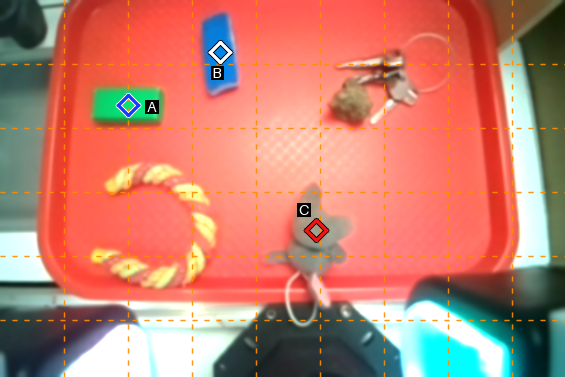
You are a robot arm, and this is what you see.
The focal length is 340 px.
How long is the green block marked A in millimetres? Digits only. 63
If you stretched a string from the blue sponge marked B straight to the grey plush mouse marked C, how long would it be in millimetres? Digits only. 175
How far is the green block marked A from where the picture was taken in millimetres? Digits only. 288
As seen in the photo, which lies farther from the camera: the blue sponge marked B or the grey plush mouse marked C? blue sponge
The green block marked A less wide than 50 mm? yes
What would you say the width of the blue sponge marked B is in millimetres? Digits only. 29
